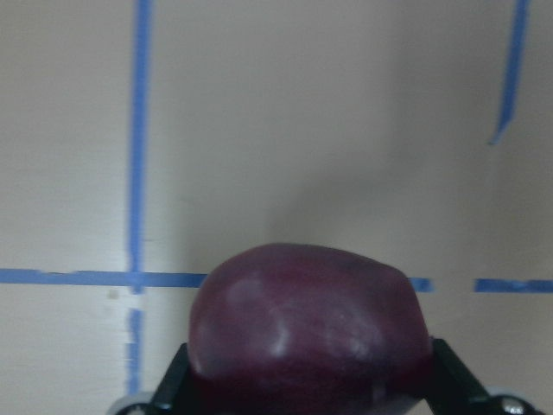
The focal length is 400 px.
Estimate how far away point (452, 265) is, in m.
0.286
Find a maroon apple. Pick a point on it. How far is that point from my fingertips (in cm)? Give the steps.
Where the fingertips would meet: pixel (309, 352), depth ≈ 16.0 cm
Maroon apple: pixel (304, 328), depth ≈ 14.2 cm
Ahead = object depth - fingertip depth = 14.2 - 16.0 = -1.8 cm
Right of the fingertips ≈ -0.3 cm
Down from the fingertips ≈ -1.5 cm
Total distance = √(ahead² + right² + down²) = √((-1.8)² + (-0.3)² + (-1.5)²) = 2.4 cm
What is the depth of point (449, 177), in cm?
27.6
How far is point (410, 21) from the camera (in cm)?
25.8
